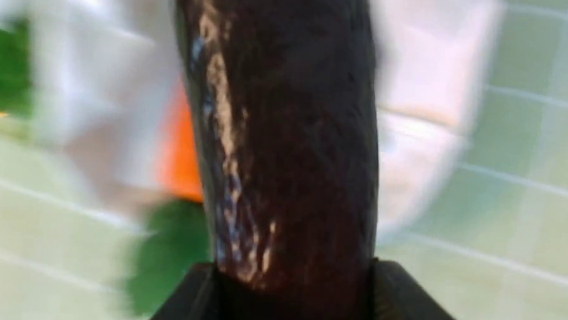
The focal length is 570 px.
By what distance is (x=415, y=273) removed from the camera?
0.277 m

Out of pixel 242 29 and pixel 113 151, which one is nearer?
pixel 242 29

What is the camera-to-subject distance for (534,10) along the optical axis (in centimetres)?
27.1

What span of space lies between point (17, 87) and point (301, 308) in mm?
236

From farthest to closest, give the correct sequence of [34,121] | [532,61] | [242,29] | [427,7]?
1. [34,121]
2. [532,61]
3. [427,7]
4. [242,29]

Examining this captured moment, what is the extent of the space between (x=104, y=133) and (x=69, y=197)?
71 millimetres

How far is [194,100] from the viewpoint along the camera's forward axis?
11.1cm

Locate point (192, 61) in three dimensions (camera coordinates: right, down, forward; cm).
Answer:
(-1.8, -1.9, 10.9)

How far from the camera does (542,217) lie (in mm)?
268

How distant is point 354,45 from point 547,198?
198 millimetres

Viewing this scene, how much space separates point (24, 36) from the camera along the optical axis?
284 mm

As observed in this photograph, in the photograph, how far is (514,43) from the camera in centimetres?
27.2

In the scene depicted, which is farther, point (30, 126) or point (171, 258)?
point (30, 126)

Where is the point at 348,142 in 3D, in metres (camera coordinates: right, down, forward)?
(0.012, -0.003, 0.107)

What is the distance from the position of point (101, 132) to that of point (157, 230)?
0.052 metres

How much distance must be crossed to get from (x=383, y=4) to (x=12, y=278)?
0.250 metres

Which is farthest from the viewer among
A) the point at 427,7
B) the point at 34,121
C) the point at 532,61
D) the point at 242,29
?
the point at 34,121

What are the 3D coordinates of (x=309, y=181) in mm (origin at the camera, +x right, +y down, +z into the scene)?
(5, 4, 105)

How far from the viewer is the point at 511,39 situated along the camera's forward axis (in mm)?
272

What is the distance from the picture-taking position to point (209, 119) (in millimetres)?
108

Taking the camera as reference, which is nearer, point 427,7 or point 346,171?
point 346,171

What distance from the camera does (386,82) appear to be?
25.5cm

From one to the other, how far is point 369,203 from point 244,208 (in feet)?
0.080
